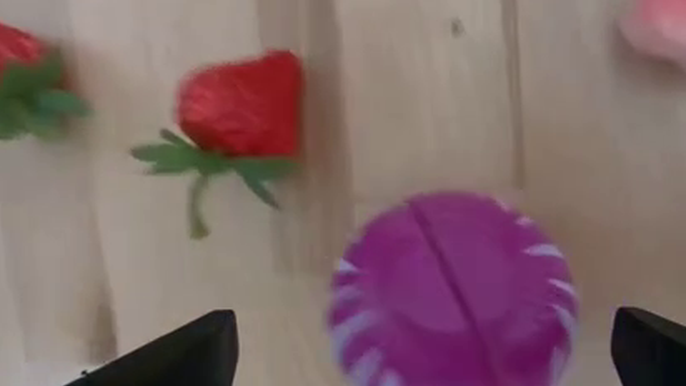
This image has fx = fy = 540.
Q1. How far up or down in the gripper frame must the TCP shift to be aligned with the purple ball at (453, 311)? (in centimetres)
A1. up by 0.8 cm

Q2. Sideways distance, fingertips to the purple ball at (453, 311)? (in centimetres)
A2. right by 0.5 cm

